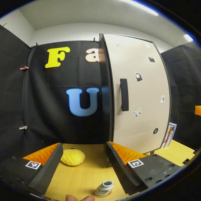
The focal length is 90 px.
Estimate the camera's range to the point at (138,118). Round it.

42 centimetres

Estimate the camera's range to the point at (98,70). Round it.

93 centimetres

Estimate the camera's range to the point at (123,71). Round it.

41 centimetres

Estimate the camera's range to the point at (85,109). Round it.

88 centimetres

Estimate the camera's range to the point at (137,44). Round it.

43 centimetres

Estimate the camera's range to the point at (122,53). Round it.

41 centimetres

